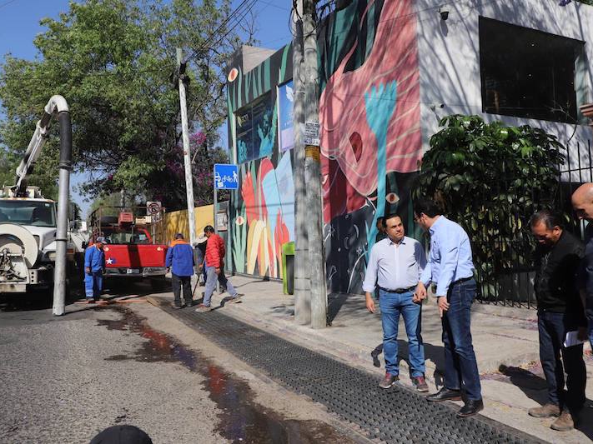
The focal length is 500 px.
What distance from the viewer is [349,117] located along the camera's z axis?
12110 mm

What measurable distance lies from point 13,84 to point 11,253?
715 inches

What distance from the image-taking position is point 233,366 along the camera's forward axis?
20.2 feet

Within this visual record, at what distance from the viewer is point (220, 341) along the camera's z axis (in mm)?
7620

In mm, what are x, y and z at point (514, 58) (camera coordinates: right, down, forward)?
(5265, -3953, 12063)

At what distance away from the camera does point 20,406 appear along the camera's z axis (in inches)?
186

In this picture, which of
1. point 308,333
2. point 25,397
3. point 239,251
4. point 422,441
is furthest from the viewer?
point 239,251

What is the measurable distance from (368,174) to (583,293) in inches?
313

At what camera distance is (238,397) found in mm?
4956

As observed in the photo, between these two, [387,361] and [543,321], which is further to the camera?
[387,361]

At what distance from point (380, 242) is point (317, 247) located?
297cm

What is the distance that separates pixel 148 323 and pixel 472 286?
6789mm

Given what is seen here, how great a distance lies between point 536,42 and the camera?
40.2 ft

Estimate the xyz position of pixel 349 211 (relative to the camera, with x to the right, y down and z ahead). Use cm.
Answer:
(127, -26, 1185)

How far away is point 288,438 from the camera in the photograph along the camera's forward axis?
155 inches

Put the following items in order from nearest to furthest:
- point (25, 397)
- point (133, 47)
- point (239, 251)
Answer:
point (25, 397) < point (239, 251) < point (133, 47)

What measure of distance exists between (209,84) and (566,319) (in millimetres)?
26385

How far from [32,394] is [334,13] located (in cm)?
1071

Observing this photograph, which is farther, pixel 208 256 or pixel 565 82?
pixel 565 82

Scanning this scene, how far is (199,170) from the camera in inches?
1147

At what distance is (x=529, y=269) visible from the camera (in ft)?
28.9

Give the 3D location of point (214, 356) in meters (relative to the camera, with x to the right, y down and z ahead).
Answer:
(-1.09, 1.80, 6.67)

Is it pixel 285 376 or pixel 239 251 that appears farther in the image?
pixel 239 251
